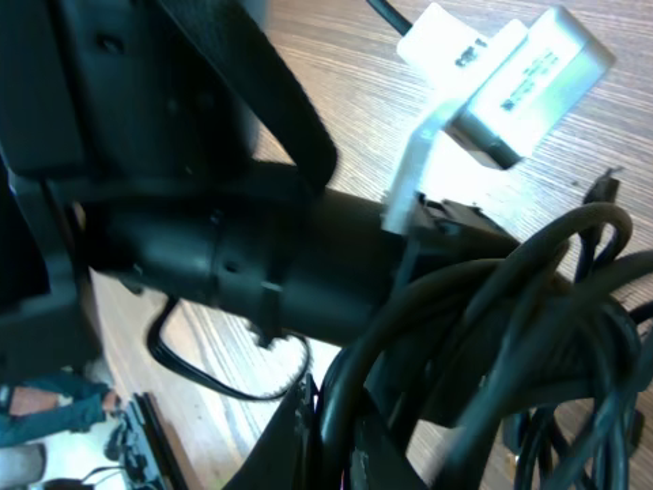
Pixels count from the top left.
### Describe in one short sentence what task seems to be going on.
A robot arm or gripper with bundled cables seems to be held over a wooden surface, but no clear task can be made out.

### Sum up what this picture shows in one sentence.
A close, partly blurry view shows black robotic hardware and looped black cables above a wood-grain surface, with a white and silver device at the top right and part of a person at the lower left.

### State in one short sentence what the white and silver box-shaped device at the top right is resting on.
The white and silver device is on a wood-grain surface.

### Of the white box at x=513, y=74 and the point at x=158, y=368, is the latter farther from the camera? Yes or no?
Yes.

